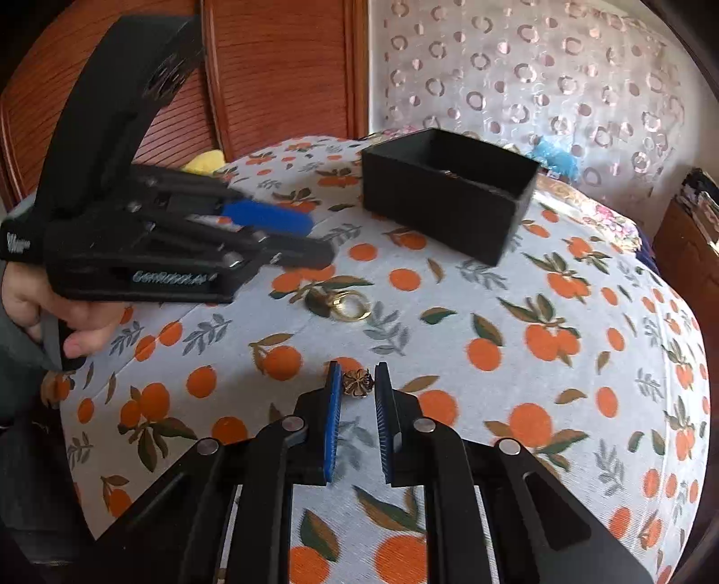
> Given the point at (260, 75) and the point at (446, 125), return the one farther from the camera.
point at (446, 125)
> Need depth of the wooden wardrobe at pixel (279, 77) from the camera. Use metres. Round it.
0.75
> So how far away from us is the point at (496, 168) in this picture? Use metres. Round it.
0.24
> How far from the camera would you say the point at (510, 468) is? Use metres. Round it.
0.06
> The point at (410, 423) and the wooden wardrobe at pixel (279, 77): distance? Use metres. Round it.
1.16
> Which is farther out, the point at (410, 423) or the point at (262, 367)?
point at (262, 367)
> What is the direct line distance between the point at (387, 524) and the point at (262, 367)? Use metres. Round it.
0.10
